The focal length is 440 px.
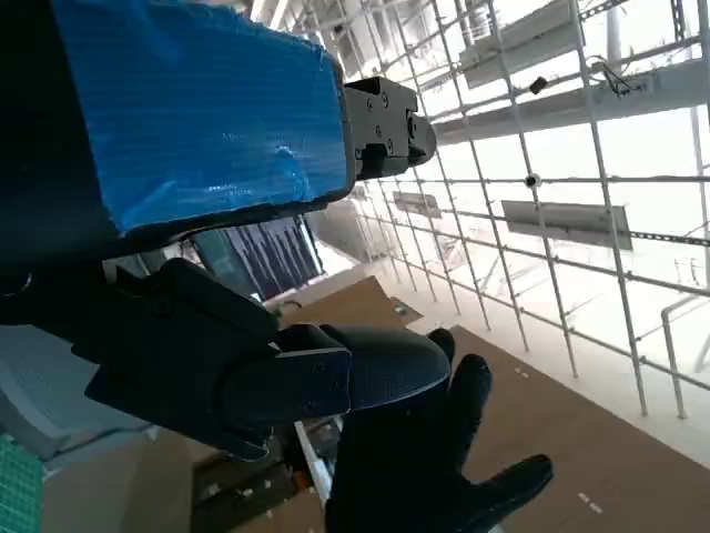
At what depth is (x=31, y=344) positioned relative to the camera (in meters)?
0.80

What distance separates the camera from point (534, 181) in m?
2.86

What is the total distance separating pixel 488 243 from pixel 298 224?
2.50m

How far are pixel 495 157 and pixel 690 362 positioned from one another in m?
1.75

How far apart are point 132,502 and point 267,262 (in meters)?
1.44

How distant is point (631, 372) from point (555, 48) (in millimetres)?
2011

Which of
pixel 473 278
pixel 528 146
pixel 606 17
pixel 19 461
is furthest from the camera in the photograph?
pixel 473 278

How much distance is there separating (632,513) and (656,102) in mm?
1749

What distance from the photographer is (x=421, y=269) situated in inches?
188.83

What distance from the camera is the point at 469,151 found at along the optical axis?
11.163 ft

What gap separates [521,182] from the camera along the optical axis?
2.98 meters

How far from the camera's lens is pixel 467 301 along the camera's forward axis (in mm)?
4257

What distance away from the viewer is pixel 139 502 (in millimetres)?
2012

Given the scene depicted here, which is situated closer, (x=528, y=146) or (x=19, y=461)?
(x=19, y=461)

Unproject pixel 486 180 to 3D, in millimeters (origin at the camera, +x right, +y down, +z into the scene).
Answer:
(1013, -678, 3314)

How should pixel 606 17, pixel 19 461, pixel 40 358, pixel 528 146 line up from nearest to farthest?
pixel 19 461
pixel 40 358
pixel 606 17
pixel 528 146

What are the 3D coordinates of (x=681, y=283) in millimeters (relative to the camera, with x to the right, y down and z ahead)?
(1733, 76, 2276)

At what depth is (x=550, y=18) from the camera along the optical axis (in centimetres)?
225.4

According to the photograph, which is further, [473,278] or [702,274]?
[473,278]

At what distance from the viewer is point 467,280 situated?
165.02 inches

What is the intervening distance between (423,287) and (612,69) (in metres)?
3.17

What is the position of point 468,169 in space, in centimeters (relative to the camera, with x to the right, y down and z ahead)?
(92.7, -80.6, 350.5)

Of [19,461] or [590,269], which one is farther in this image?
[590,269]
